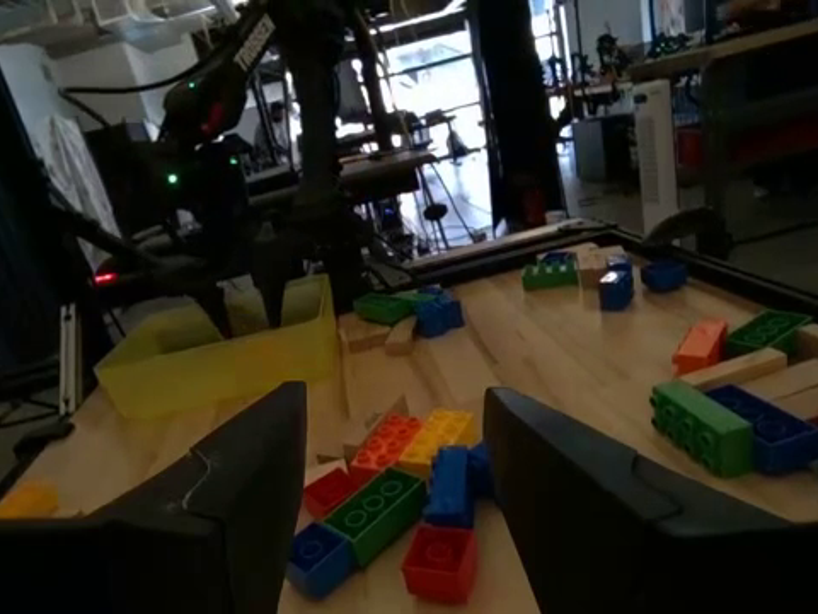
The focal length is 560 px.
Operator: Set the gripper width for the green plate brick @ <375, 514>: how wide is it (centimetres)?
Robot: 4 cm.
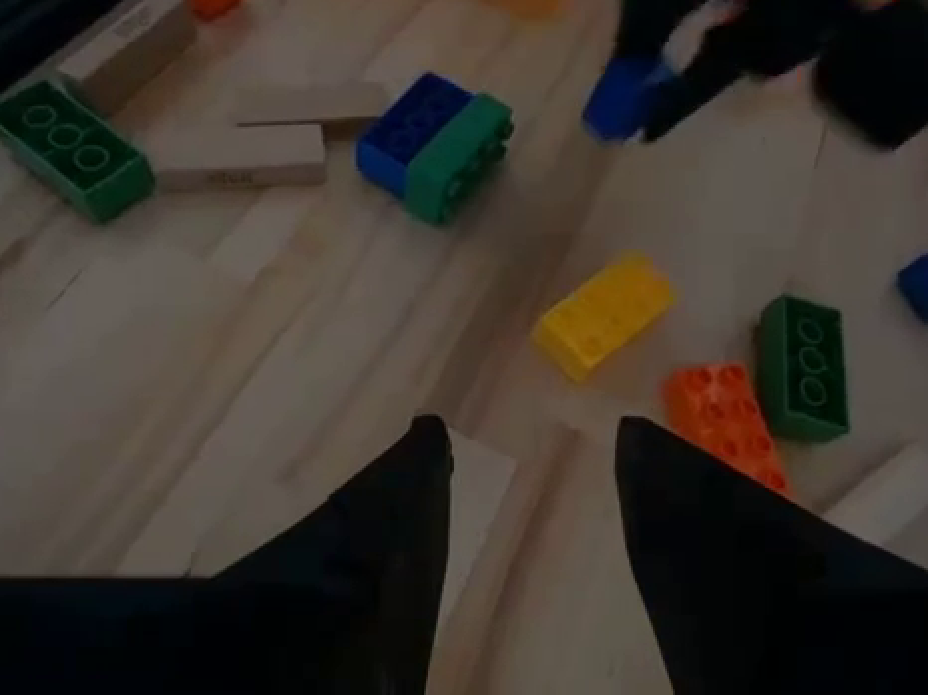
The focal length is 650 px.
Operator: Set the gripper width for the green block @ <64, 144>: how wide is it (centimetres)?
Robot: 4 cm.
